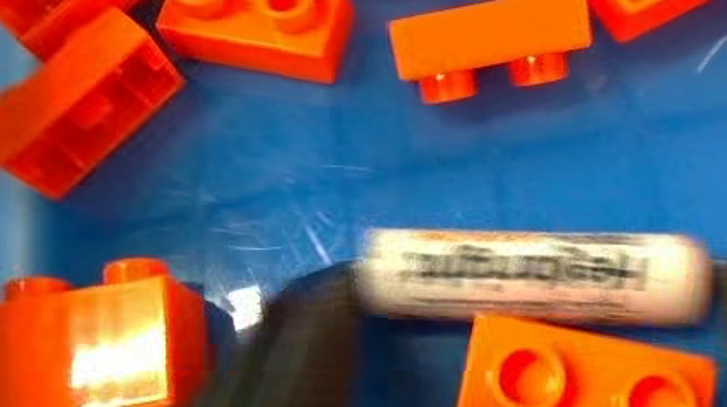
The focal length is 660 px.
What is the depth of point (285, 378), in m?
0.073
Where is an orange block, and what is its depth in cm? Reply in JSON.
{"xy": [269, 22], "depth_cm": 11.7}
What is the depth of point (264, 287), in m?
0.111
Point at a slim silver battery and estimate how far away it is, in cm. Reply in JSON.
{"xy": [618, 278], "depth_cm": 9.6}
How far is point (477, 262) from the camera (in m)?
0.099
